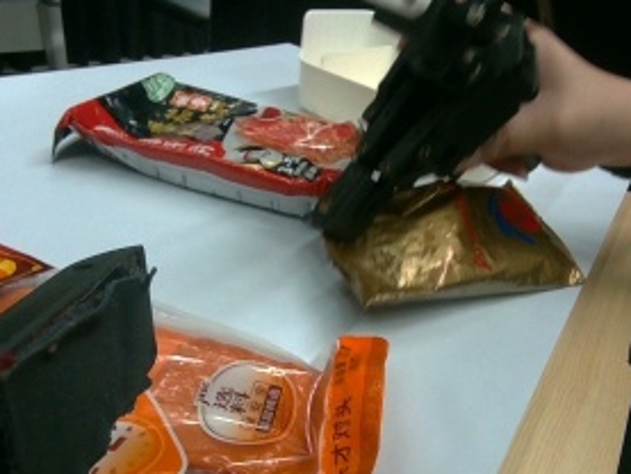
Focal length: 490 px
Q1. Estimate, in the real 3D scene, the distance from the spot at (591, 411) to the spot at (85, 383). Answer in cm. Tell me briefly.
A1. Around 26.9 cm, point to point.

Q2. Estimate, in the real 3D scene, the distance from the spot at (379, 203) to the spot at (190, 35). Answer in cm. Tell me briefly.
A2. Around 267.4 cm, point to point.

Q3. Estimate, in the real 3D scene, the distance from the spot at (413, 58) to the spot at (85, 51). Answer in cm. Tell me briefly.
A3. Around 253.6 cm, point to point.

